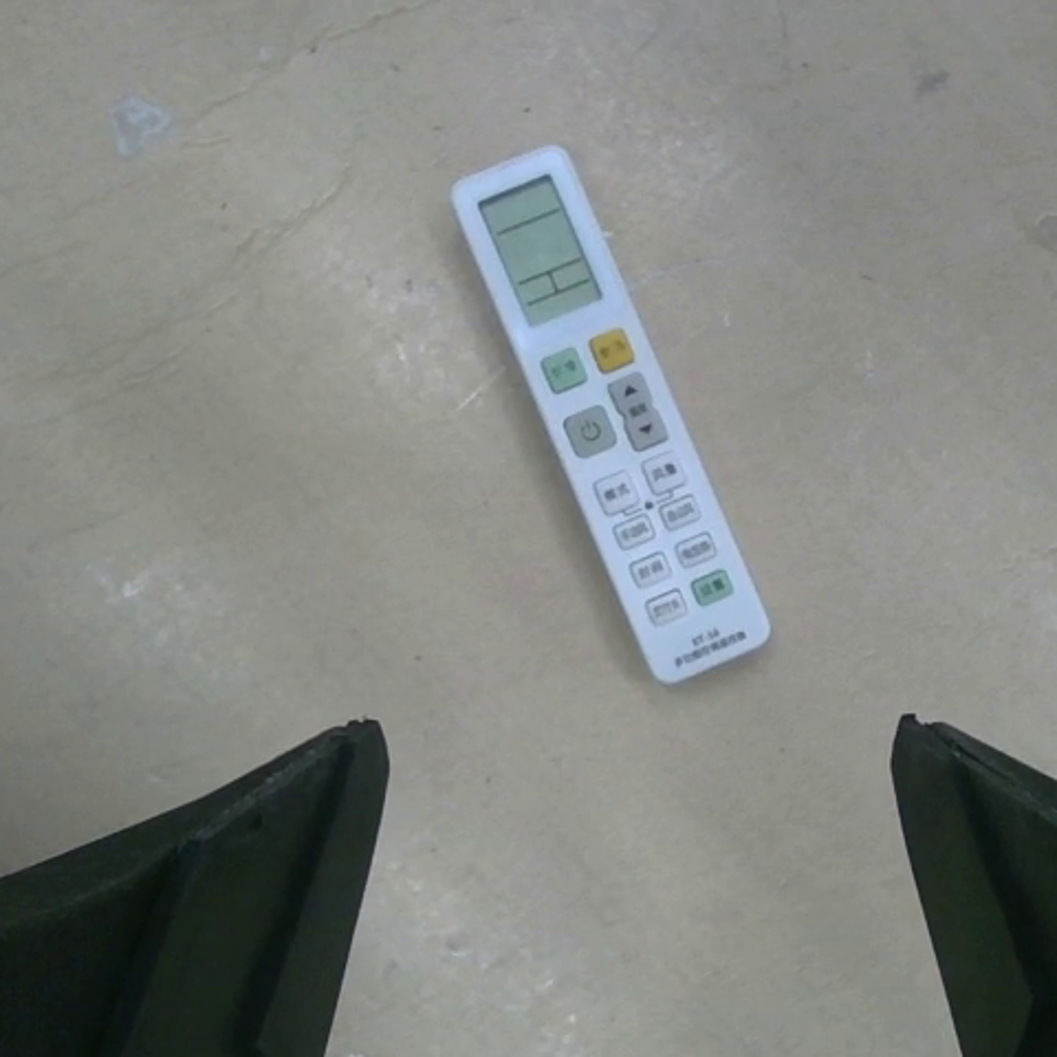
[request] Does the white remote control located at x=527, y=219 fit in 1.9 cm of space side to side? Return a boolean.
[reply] false
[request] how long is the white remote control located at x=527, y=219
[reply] approx. 15 cm
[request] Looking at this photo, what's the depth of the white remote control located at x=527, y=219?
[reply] approx. 26 cm
